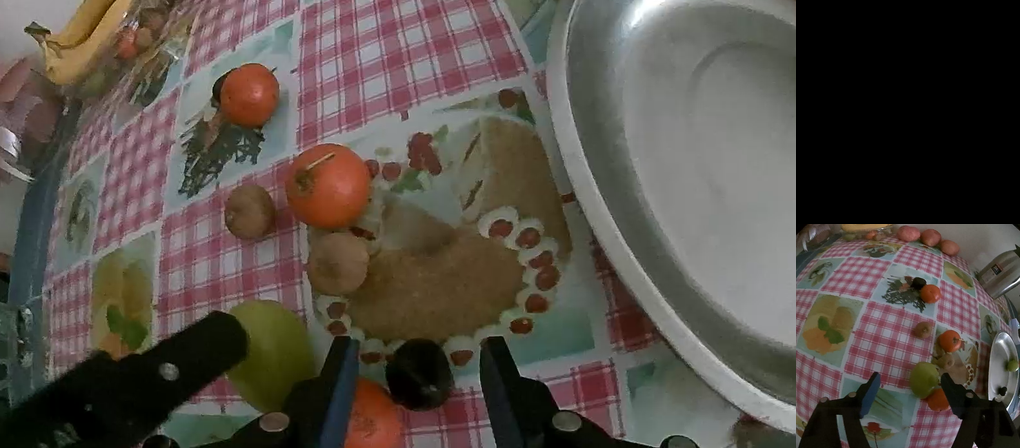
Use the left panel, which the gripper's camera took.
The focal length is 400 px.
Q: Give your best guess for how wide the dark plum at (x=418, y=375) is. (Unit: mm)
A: 23
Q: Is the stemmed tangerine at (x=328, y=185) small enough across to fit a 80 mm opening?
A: Yes.
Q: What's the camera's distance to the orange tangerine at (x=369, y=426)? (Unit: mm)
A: 119
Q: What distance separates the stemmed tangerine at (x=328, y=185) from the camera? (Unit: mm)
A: 151
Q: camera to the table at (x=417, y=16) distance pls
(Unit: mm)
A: 193
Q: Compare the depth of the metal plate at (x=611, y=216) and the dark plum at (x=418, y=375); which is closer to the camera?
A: metal plate
